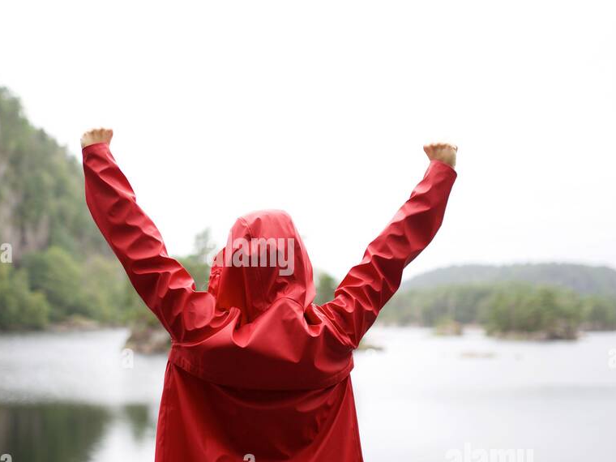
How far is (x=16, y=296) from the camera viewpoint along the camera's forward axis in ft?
229

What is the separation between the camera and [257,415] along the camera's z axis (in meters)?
1.76

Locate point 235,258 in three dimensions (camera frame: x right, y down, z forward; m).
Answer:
(-0.18, 0.07, 1.78)

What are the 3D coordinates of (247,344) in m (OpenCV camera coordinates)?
(-0.14, 0.25, 1.63)

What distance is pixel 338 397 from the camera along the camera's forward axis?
1.85 m

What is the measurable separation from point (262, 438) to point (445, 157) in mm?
887

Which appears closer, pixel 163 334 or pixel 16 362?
pixel 16 362

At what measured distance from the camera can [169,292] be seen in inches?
65.2

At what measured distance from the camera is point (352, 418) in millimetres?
1903

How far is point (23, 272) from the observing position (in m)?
77.5

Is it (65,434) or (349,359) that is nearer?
(349,359)

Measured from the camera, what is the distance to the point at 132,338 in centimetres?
4780

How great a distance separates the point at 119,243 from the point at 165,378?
0.34 m

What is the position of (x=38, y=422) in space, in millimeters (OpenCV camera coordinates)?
(-7924, 5624, 20670)

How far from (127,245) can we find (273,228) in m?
0.35

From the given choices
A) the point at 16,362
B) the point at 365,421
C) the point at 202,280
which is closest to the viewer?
the point at 365,421

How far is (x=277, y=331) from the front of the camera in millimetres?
1659

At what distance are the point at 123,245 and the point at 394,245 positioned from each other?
26.4 inches

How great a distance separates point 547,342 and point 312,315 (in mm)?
74538

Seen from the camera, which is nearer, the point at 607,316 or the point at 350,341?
the point at 350,341

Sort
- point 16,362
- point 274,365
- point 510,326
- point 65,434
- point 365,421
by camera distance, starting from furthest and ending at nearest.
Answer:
point 510,326, point 16,362, point 365,421, point 65,434, point 274,365

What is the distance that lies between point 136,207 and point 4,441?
59.4 feet

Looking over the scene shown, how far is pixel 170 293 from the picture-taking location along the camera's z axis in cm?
165
